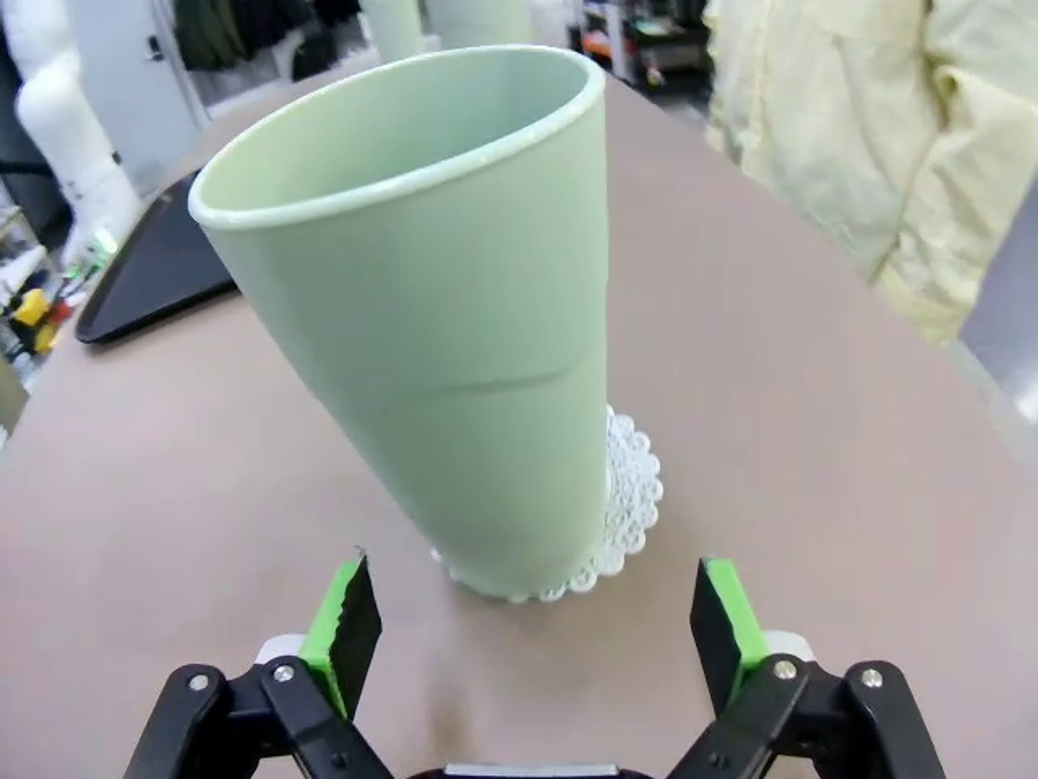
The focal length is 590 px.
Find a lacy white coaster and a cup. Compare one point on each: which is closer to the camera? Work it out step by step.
Lacy white coaster: at (633, 474), depth ≈ 22.5 cm
Cup: at (409, 223), depth ≈ 8.2 cm
Compare the depths: 8.2 < 22.5
Answer: cup
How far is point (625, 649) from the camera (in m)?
0.179
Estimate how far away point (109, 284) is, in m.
0.452
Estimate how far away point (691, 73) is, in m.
2.725
